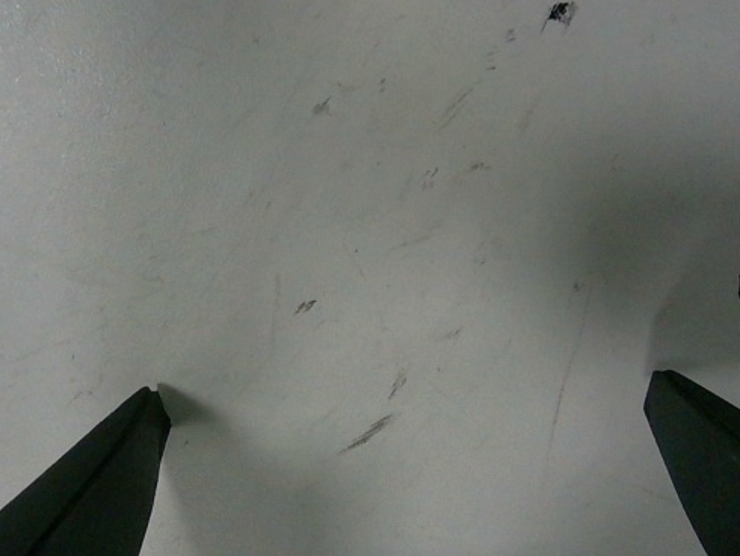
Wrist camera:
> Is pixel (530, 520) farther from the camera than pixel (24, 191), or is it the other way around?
Between pixel (24, 191) and pixel (530, 520), the one that lies farther from the camera is pixel (530, 520).
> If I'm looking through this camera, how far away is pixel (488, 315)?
Pixel (488, 315) sits 11 cm from the camera.
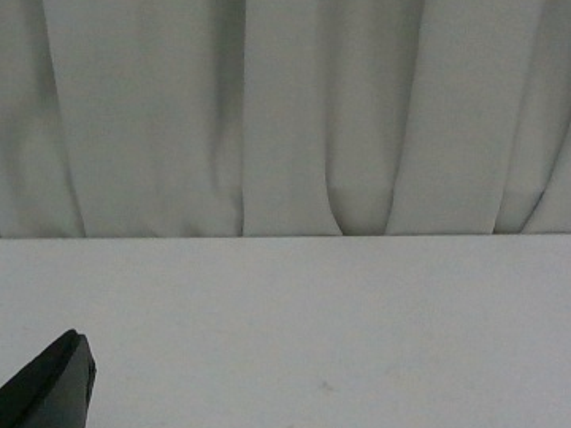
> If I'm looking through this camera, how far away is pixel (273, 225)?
Pixel (273, 225) sits 56 cm from the camera.
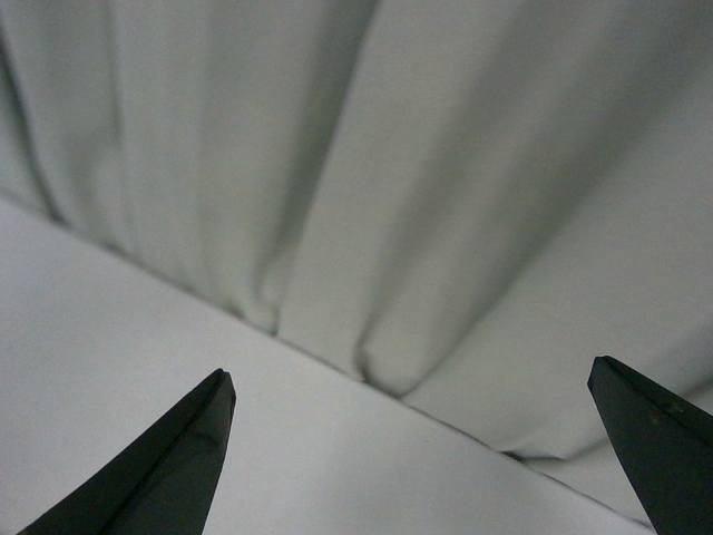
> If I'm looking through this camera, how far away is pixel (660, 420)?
Pixel (660, 420) sits 8 cm from the camera.
